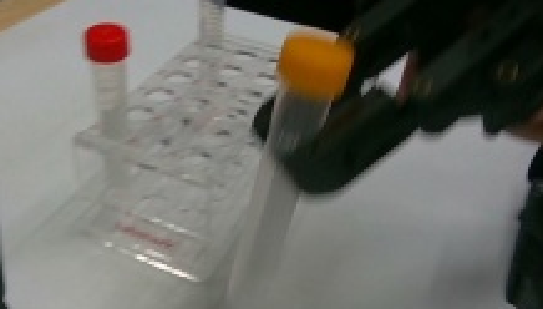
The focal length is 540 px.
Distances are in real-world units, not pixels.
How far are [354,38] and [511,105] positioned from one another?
57mm

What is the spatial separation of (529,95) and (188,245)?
187 mm

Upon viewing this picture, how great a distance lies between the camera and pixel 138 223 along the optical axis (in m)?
0.295

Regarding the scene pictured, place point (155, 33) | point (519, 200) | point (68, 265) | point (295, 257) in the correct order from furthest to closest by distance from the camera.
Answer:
point (155, 33), point (519, 200), point (295, 257), point (68, 265)

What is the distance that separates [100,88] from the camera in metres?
0.256

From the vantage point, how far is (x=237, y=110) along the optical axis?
1.041ft

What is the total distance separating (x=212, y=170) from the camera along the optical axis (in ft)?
0.882

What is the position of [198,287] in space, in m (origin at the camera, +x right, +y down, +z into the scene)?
(-0.041, 0.074, 0.294)

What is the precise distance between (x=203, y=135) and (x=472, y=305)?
17.5 centimetres

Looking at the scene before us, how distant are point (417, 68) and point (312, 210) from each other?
0.164 meters

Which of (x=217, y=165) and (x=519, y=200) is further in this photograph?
(x=519, y=200)

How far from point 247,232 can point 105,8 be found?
1.501ft

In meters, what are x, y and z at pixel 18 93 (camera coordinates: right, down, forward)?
(-0.210, -0.051, 0.429)

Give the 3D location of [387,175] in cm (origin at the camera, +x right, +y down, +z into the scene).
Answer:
(8.1, 1.5, 39.8)

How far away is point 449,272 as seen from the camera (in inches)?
12.95

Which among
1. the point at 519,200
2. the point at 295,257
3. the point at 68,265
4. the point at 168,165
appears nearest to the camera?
the point at 168,165

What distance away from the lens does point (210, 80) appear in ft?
1.116

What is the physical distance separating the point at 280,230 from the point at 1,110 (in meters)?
0.305

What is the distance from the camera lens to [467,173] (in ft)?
1.348

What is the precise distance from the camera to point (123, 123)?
272mm

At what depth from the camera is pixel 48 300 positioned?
273mm

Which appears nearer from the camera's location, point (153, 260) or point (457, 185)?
point (153, 260)
